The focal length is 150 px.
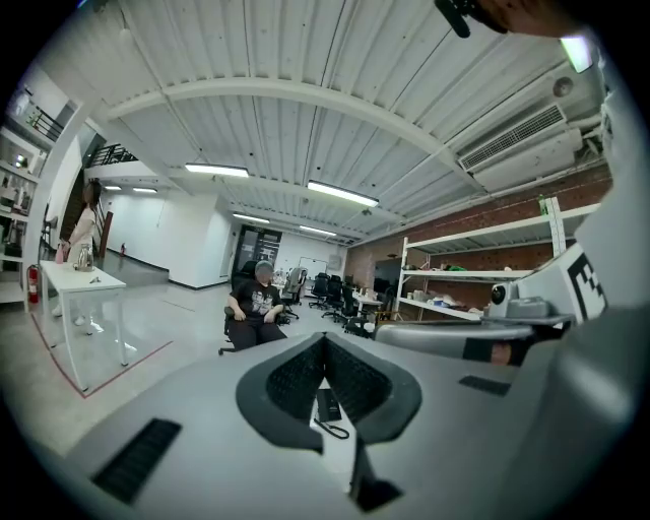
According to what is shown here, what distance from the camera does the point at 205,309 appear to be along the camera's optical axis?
2561 millimetres

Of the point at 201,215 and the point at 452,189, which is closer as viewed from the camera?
the point at 452,189

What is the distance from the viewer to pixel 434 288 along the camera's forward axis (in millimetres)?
2217

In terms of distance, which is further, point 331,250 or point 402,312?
point 331,250

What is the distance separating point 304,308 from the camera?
4595 millimetres

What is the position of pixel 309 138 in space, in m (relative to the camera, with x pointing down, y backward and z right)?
(-1.639, -1.722, -0.203)

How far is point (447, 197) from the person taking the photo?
2218mm

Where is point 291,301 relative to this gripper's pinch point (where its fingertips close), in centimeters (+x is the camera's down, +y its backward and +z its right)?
(84.4, -319.6, -73.0)

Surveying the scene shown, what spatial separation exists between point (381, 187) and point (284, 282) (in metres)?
2.99

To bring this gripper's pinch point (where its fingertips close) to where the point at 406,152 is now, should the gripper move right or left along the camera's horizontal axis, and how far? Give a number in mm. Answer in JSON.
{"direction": "right", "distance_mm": 1065}

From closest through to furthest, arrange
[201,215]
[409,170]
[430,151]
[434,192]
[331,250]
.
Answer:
[430,151], [409,170], [434,192], [201,215], [331,250]

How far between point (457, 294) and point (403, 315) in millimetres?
1212

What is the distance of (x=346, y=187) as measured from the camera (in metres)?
2.78

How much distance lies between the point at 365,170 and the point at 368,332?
2.52m

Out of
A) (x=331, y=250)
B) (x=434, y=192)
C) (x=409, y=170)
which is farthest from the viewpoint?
(x=331, y=250)

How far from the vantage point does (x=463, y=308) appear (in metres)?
1.33

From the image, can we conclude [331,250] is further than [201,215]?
Yes

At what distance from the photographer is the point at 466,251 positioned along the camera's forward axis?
1.73m

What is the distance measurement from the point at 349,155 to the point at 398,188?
1.11 m

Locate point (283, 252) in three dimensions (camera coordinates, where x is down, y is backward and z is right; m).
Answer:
(-0.309, -5.402, -1.463)

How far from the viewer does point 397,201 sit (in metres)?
2.88

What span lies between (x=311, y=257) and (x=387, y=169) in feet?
13.31

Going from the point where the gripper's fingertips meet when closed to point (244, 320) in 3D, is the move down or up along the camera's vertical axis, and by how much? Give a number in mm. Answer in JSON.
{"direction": "down", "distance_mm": 508}

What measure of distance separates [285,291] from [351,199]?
244.8 centimetres

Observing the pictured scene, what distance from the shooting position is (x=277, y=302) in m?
1.77

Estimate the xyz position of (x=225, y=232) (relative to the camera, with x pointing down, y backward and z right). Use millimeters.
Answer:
(-1007, -4747, -3423)

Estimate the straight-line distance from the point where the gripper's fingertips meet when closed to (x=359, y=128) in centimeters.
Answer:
213.0
